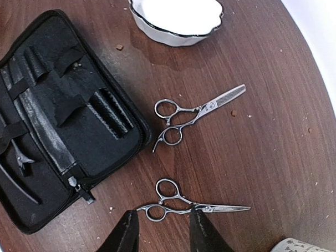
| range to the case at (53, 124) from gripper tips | 16.9 centimeters |
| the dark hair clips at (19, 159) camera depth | 16.5 centimeters |
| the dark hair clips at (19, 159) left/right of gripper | left |
